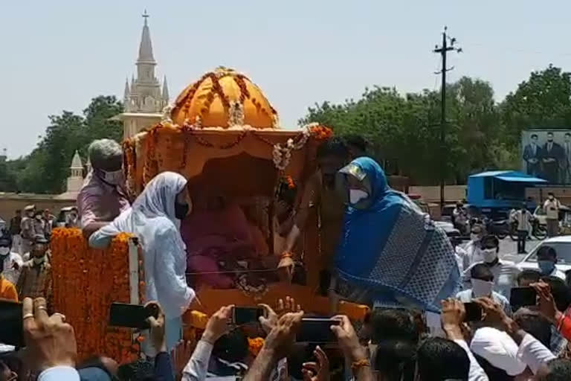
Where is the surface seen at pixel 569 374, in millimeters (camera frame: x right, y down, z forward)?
(1046, 678, 3969)

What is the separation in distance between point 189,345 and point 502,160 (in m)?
54.7

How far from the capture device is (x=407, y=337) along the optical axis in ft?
14.7

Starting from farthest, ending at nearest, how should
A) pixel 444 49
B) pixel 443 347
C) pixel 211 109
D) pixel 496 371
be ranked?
pixel 444 49 → pixel 211 109 → pixel 496 371 → pixel 443 347

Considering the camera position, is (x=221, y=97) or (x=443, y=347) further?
(x=221, y=97)

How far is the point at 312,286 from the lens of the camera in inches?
345

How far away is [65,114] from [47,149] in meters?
3.84

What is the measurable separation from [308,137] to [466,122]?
177 ft

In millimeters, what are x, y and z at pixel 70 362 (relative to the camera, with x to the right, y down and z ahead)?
(-626, 501, 3131)

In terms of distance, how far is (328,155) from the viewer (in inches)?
328

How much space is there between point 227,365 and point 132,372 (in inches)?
49.8

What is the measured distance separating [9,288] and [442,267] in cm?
297

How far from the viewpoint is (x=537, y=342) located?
15.9 ft

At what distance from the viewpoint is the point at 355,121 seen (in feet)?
189

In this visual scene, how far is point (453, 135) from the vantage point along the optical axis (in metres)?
55.2

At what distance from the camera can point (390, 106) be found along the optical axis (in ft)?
184

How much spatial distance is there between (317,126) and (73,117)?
72023 mm

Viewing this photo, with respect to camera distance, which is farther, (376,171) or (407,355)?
(376,171)

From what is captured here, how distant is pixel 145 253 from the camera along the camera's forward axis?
7258mm

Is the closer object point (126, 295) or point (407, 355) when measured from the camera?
point (407, 355)

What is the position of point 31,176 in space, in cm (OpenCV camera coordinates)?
(-1870, -101, 7931)

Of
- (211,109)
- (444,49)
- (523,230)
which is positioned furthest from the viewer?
(444,49)

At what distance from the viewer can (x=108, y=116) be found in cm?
7531
